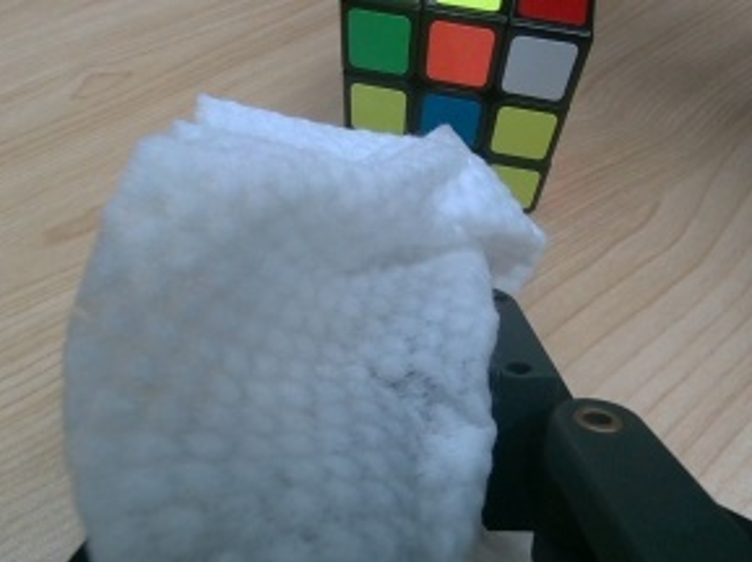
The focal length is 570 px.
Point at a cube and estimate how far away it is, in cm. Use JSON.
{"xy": [467, 84], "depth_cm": 12.5}
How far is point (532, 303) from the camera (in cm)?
14.8
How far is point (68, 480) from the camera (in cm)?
12.0
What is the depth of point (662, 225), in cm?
16.5
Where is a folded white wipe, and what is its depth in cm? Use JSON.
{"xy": [279, 391], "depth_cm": 6.8}
